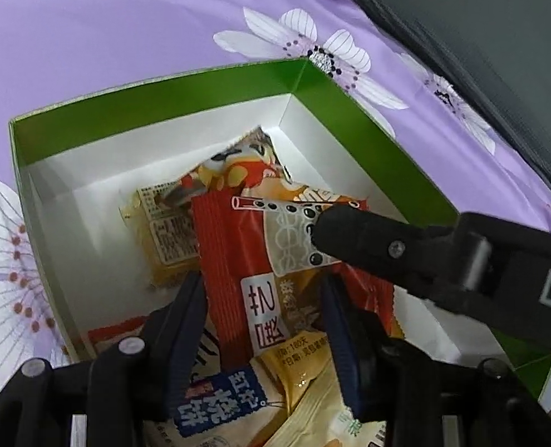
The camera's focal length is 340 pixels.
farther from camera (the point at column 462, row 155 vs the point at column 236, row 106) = point at column 462, row 155
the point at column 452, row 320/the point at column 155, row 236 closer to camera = point at column 155, row 236
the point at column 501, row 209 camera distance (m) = 0.355
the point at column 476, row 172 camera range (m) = 0.379
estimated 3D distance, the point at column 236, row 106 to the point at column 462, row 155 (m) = 0.313
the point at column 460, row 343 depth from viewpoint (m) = 0.212
